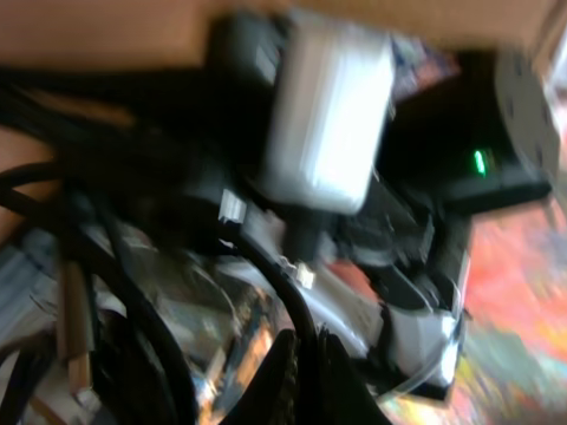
The spot at 15,296 sits 34.2 centimeters from the camera.
Looking through the camera, the spot at 425,90 is about 16.2 centimeters away.
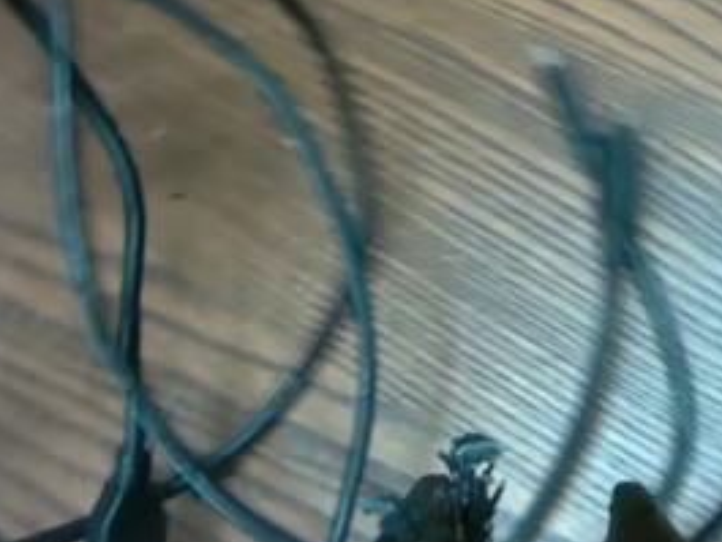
The spot at 292,336 sits 24.6 centimeters from the camera.
Looking through the camera, the spot at 181,287 is about 26.2 centimeters away.
